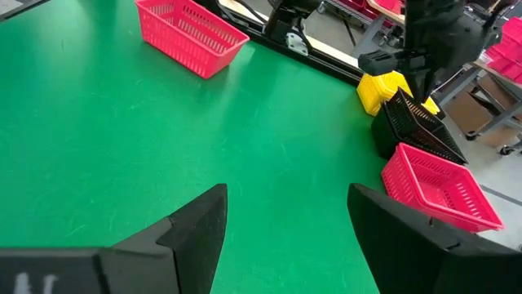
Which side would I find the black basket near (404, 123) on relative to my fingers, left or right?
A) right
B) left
A) right
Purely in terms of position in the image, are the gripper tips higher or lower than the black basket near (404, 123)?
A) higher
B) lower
B) lower
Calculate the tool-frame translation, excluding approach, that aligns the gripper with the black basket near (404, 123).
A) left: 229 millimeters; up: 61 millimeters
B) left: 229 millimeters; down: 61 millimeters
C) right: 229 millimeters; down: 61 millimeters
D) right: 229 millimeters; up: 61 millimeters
C) right: 229 millimeters; down: 61 millimeters
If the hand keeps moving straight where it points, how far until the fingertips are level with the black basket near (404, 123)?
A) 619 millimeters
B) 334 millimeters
B) 334 millimeters
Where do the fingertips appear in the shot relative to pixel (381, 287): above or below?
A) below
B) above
B) above
